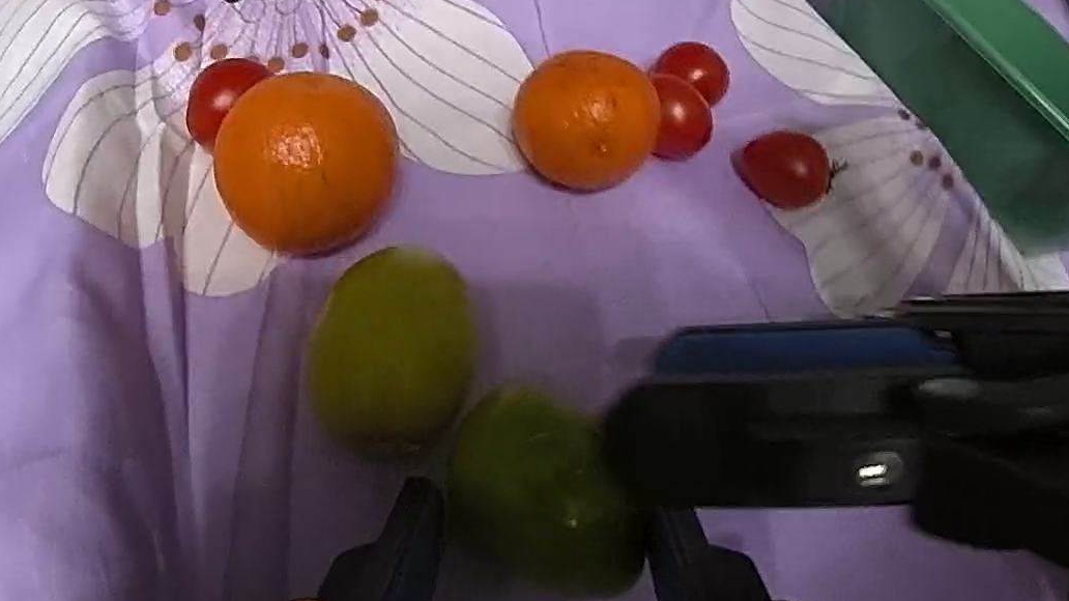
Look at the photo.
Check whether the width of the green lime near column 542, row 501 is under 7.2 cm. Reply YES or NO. YES
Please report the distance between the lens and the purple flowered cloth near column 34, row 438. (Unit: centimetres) 8.5
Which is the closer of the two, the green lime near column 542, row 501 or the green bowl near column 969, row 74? green lime
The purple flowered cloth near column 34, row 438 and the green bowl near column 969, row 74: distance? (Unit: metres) 0.296
